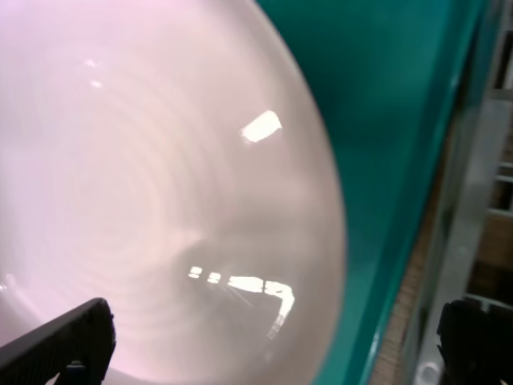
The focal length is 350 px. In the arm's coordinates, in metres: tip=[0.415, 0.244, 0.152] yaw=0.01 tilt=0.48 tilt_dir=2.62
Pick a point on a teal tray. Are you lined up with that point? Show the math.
Teal tray: at (378, 48)
Spot straight below the gripper: (373, 203)
Error right in the picture: about -0.002 m
Error up in the picture: about 0.098 m
Picture right, in the arm's axes = (cos(yaw), sin(yaw)) = (cos(0.01), sin(0.01)) = (1.000, 0.010)
Picture up, in the arm's axes = (-sin(yaw), cos(yaw)) = (-0.010, 1.000)
Move = error right * picture right + error up * picture up = -0.002 * (1.000, 0.010) + 0.098 * (-0.010, 1.000) = (-0.003, 0.098) m
Goal = tip + move = (0.415, 0.244) + (-0.003, 0.098) = (0.412, 0.342) m
Distance to move = sqrt((-0.003)^2 + 0.098^2) = 0.098 m
Lined up (within 0.02 m)? 0.098 >= 0.02, so no
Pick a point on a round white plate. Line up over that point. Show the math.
Round white plate: at (136, 156)
Spot straight below the gripper: (373, 203)
Error right in the picture: about -0.054 m
Error up in the picture: about 0.042 m
Picture right, in the arm's axes = (cos(yaw), sin(yaw)) = (cos(0.01), sin(0.01)) = (1.000, 0.010)
Picture up, in the arm's axes = (-sin(yaw), cos(yaw)) = (-0.010, 1.000)
Move = error right * picture right + error up * picture up = -0.054 * (1.000, 0.010) + 0.042 * (-0.010, 1.000) = (-0.054, 0.041) m
Goal = tip + move = (0.415, 0.244) + (-0.054, 0.041) = (0.361, 0.285) m
Distance to move = sqrt((-0.054)^2 + 0.041^2) = 0.068 m
Lined up already (within 0.02 m)? 0.068 >= 0.02, so no
